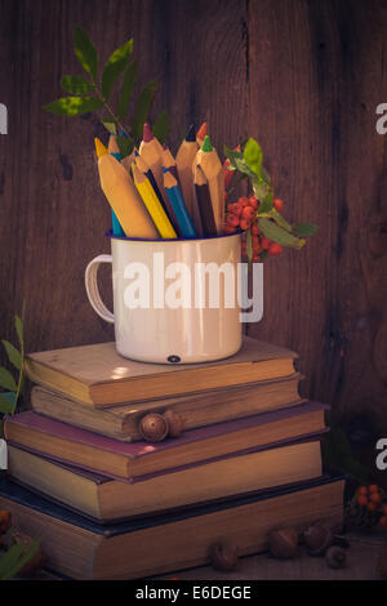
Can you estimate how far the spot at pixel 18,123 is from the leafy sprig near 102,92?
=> 10.3 centimeters
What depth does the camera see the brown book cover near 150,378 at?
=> 83.5 centimeters
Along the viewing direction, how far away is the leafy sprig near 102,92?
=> 88.6 centimeters
